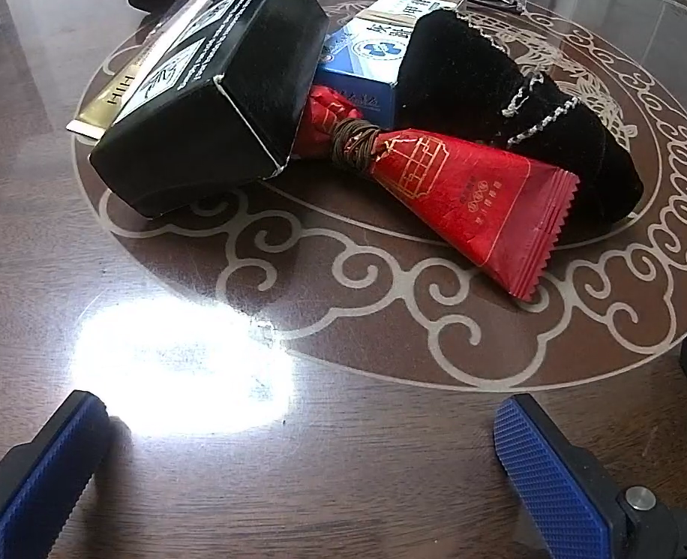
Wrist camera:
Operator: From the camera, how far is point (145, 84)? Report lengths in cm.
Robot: 13.5 centimeters
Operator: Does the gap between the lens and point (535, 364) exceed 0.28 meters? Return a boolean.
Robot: false
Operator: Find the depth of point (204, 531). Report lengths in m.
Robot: 0.098 meters
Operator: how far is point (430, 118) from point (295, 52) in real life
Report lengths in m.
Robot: 0.053 meters
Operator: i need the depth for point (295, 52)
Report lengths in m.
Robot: 0.144 meters
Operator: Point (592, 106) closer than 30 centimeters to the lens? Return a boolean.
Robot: true
